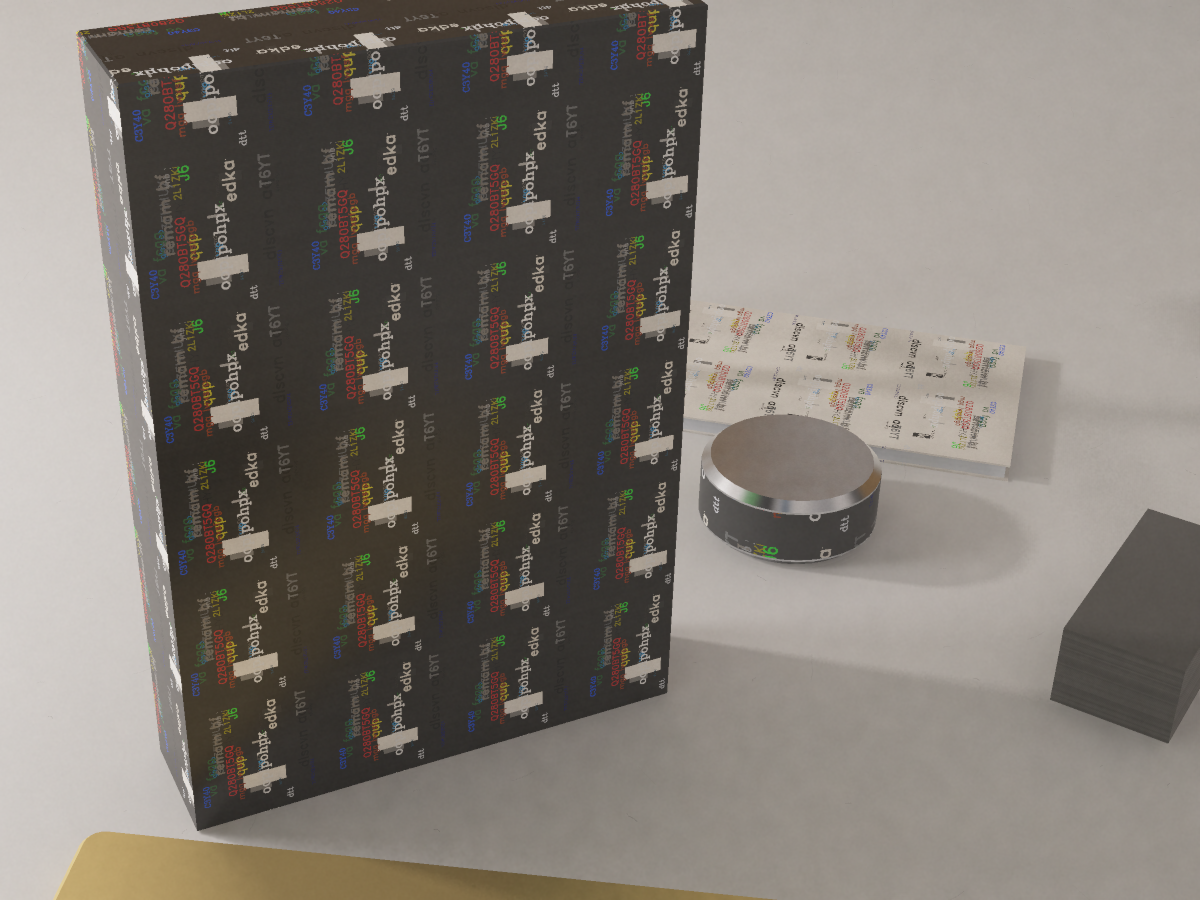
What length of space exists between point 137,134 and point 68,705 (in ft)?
0.985

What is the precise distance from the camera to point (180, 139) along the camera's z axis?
23.61 inches

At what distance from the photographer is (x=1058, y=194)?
126.8cm

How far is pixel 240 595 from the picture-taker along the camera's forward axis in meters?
0.694

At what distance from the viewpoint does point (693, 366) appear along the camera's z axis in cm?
104.0

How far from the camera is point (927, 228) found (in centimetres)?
121.8

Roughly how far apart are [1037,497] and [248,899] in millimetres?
451

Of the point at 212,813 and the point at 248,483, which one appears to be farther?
the point at 212,813

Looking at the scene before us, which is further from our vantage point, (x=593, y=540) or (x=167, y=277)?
(x=593, y=540)

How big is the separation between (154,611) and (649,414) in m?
0.199

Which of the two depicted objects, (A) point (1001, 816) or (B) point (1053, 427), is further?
(B) point (1053, 427)

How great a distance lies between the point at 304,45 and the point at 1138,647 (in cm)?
41.6

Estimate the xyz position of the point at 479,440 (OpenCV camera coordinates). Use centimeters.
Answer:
(-4.4, -0.3, 70.8)

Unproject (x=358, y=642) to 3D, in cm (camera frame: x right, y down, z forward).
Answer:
(-9.1, 7.2, 72.9)

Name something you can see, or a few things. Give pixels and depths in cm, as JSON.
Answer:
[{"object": "book", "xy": [858, 385], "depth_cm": 102.8}, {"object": "can", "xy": [789, 489], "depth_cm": 89.2}]

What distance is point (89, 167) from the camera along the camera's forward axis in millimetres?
1261

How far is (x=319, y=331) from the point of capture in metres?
0.656

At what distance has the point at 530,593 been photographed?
0.756 m
